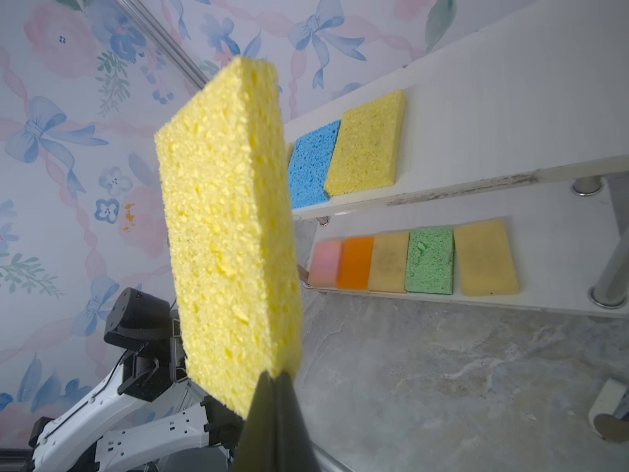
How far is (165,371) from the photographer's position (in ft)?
1.178

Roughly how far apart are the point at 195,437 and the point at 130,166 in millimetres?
617

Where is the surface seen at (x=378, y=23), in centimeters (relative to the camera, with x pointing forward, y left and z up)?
(56.1, -12.6, 40.2)

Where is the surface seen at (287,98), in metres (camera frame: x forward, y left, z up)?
(0.785, 0.087, 0.383)

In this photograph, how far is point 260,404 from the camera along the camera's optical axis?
0.074 m

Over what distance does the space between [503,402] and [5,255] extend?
36.70 inches

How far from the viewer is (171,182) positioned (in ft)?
0.391

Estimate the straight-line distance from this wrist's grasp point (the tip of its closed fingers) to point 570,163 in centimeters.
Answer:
24.3

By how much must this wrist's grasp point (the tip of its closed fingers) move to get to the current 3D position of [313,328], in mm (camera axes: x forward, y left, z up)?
(566, -6, -163)

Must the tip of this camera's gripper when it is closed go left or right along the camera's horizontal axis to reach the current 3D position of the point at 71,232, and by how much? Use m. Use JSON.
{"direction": "left", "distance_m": 0.554}

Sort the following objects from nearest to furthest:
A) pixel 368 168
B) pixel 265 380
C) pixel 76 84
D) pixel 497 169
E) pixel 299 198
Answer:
1. pixel 265 380
2. pixel 497 169
3. pixel 368 168
4. pixel 299 198
5. pixel 76 84

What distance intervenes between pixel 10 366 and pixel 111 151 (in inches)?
19.53

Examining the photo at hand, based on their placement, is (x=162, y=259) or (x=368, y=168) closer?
(x=368, y=168)

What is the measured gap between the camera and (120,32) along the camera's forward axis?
24.56 inches

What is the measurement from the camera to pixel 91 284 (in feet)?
1.903

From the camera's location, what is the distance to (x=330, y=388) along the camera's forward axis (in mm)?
572

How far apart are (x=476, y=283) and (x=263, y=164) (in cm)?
46.0

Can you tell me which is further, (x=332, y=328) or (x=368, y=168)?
(x=332, y=328)

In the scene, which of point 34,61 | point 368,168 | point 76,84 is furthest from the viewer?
point 76,84

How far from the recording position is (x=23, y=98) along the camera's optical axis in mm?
473

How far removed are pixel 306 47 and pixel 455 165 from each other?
0.548 meters

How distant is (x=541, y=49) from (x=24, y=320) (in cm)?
91.3

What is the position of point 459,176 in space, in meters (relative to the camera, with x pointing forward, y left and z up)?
(0.251, -0.124, 0.048)

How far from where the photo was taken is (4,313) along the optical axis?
1.512ft

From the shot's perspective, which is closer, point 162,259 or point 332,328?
point 332,328

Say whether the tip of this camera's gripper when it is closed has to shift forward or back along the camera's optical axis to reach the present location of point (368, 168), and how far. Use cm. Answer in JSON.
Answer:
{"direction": "forward", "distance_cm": 20.0}

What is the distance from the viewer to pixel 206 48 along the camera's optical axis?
0.715 meters
